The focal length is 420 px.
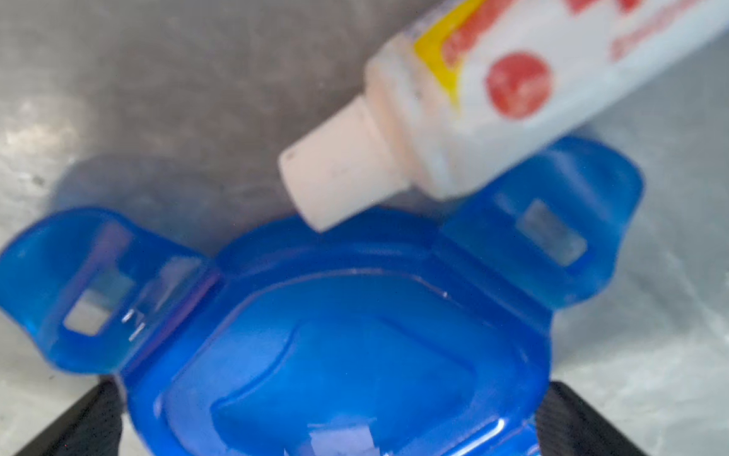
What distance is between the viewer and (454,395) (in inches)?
3.76

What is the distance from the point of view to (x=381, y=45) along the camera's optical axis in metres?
0.06

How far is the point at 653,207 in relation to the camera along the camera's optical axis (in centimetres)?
8.3

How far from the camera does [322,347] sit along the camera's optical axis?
0.08 m

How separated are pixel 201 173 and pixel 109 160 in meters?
0.01

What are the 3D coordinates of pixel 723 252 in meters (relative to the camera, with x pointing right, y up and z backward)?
(0.072, -0.004, -0.094)

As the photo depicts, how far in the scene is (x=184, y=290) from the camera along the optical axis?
2.93 inches

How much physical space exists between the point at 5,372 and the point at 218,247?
0.06 meters

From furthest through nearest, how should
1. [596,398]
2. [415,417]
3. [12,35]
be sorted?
[596,398] > [415,417] > [12,35]

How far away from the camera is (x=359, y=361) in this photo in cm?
8.6

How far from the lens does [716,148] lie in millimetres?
77

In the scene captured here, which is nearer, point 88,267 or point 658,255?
point 88,267

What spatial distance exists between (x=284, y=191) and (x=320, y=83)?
0.061ft

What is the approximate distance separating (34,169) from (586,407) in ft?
0.35

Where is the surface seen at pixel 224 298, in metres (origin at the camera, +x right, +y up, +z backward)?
(-0.024, -0.011, -0.074)

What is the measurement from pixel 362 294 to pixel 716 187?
6.7 centimetres

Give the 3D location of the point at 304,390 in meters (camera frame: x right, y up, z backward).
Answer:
(-0.013, -0.030, -0.090)

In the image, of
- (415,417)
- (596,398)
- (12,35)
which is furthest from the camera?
(596,398)

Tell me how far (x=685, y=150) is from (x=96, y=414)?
0.392 feet

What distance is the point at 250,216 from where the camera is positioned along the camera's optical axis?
7.2 centimetres

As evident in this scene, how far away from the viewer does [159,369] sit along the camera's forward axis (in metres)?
0.08

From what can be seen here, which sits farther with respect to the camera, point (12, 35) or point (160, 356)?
point (160, 356)
